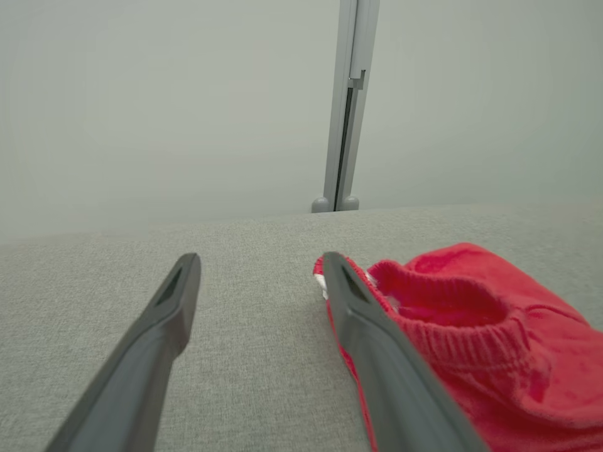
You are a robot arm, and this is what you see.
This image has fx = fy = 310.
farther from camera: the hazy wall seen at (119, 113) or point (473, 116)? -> Point (473, 116).
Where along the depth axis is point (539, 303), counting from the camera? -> Approx. 0.201 metres.
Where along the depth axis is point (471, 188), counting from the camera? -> Approx. 0.815 metres.
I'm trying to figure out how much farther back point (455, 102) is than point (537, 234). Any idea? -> Approx. 0.329 metres.
